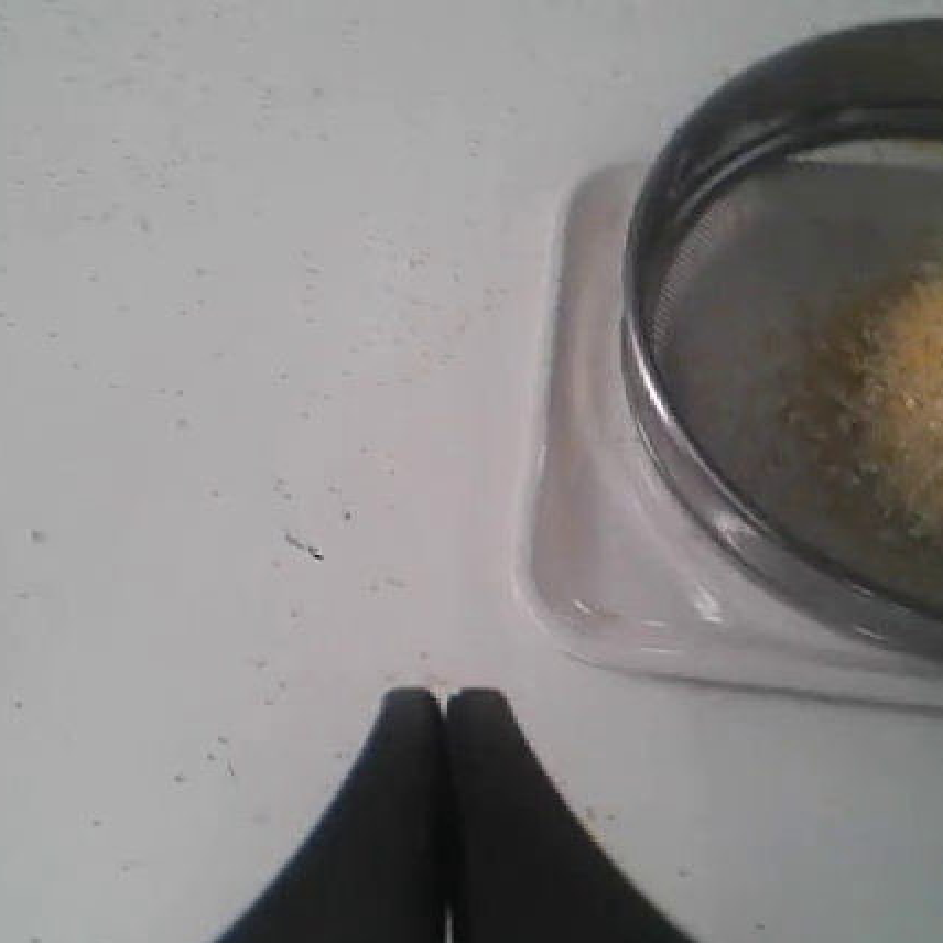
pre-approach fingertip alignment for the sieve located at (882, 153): 6.3 inches right / 1.7 inches up
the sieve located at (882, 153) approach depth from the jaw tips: 12.0 inches
